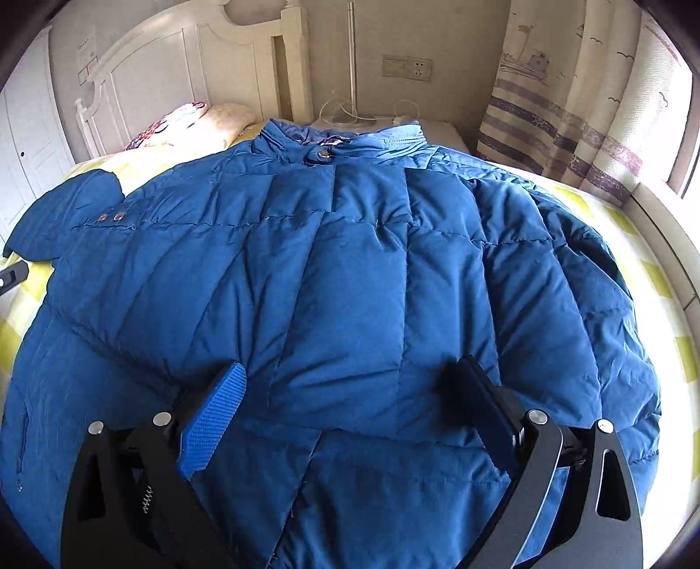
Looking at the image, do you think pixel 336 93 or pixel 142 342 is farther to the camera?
pixel 336 93

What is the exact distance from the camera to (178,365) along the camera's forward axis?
0.105 meters

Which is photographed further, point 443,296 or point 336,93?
point 336,93

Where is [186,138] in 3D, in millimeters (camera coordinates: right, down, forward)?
(-525, -481, 633)

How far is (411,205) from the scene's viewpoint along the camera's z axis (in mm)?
158

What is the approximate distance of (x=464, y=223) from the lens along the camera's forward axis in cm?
15.1

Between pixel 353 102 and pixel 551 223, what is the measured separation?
88.6 centimetres

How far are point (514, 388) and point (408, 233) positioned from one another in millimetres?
97

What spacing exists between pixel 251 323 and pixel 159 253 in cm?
8.9

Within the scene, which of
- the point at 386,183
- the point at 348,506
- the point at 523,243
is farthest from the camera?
the point at 386,183

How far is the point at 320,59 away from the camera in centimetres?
69.2

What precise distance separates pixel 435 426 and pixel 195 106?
3.625ft

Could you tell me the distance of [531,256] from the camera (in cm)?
12.9

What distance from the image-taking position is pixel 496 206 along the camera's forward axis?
0.512ft

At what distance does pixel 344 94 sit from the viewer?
2.617ft

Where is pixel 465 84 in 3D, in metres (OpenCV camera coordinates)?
(0.400, -0.728, 0.680)

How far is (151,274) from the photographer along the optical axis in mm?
130
